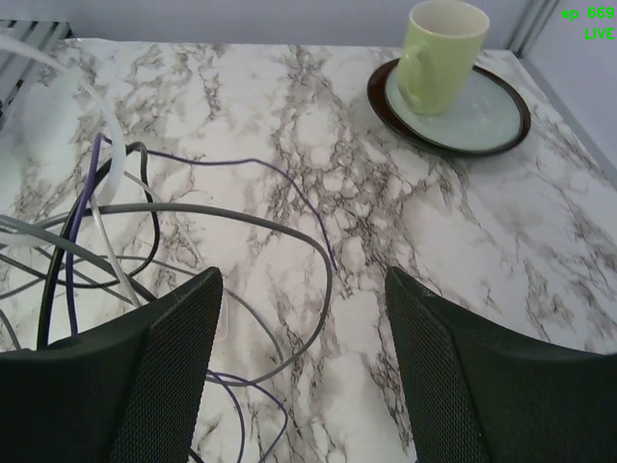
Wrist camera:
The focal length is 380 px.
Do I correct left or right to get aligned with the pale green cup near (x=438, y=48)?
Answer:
right
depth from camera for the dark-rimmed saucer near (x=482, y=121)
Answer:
46.1 cm
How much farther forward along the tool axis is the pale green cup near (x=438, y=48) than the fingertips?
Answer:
30.8 cm
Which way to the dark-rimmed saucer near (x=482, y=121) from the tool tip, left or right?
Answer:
right
